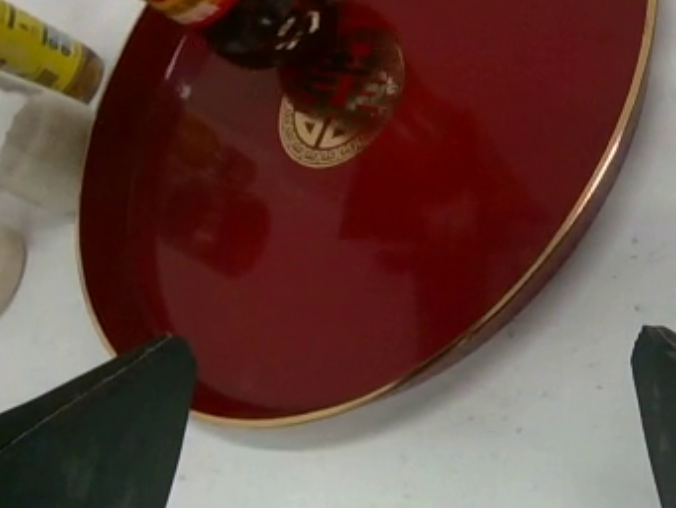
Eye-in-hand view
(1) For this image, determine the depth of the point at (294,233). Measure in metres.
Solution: About 0.342 metres from the camera.
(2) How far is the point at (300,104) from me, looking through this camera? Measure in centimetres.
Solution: About 36.8 centimetres.
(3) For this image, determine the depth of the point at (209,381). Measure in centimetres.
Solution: Roughly 34.0 centimetres from the viewpoint.
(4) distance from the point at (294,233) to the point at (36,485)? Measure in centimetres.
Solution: Just about 24.9 centimetres.
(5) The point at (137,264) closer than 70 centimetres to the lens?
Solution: Yep.
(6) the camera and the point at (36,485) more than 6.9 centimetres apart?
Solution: Yep.
